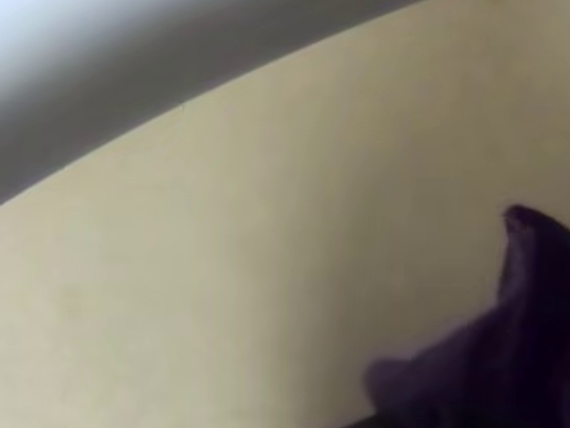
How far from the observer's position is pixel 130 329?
273 mm

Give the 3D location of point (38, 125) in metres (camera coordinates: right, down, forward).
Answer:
(-0.232, -0.082, 0.544)

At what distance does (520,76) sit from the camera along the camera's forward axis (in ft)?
1.02

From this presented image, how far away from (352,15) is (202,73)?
164 millimetres

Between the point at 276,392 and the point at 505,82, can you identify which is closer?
the point at 276,392

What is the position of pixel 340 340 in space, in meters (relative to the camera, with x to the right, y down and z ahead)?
(0.023, 0.054, 0.262)

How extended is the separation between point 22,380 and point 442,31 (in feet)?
0.92

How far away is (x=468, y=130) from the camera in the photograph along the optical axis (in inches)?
11.78

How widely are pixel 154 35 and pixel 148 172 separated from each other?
10.54 inches

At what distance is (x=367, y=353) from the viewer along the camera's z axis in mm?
259

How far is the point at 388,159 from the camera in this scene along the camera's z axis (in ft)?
0.97

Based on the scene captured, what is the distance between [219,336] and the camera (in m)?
0.27

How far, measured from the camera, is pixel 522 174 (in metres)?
0.29

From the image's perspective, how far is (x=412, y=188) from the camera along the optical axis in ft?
0.95

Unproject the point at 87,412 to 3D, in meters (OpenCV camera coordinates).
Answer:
(-0.091, 0.085, 0.259)

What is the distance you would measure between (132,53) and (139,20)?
0.04m

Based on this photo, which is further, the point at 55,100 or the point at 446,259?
the point at 55,100

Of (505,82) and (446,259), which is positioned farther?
(505,82)

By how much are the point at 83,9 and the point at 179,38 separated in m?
0.10

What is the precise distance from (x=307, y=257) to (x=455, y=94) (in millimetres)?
116

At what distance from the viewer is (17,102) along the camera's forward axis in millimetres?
511

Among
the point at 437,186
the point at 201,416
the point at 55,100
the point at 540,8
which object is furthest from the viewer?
the point at 55,100

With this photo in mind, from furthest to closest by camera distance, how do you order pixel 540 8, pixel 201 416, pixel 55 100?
1. pixel 55 100
2. pixel 540 8
3. pixel 201 416
